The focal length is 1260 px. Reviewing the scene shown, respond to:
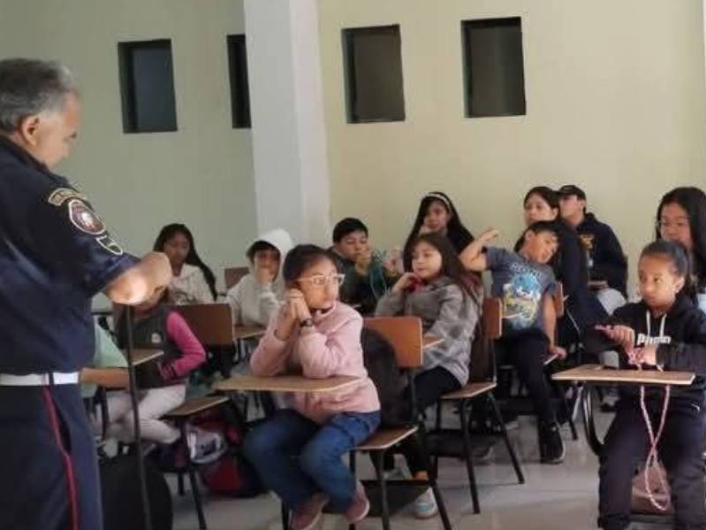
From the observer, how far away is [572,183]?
801 cm

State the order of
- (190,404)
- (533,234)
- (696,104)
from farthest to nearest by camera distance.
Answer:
(696,104)
(533,234)
(190,404)

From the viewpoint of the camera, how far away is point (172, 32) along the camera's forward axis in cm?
871

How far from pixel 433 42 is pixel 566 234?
7.09ft

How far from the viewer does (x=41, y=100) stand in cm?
261

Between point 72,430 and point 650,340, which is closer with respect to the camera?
point 72,430

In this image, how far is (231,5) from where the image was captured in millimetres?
8556

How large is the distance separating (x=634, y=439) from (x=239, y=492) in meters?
1.98

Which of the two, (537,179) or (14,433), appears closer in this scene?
(14,433)

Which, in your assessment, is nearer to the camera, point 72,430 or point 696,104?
point 72,430

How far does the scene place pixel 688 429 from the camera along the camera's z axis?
381 cm

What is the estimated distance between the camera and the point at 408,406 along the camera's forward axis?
456 cm

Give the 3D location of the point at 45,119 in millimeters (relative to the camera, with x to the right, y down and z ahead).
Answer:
(-642, -305, 2630)

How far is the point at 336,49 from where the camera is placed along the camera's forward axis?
8377 mm

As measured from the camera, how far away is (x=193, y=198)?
8.79 meters

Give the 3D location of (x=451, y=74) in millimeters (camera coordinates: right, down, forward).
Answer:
(640, -1240, 8223)

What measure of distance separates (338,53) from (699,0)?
7.61ft

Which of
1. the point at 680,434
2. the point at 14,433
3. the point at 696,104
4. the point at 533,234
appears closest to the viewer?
the point at 14,433

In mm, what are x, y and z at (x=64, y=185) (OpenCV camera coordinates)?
(-590, -163, 2579)

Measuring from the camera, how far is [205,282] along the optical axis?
7107 mm

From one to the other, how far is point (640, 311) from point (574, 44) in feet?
13.8

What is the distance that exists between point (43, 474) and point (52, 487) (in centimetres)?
3

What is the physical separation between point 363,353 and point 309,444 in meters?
0.46
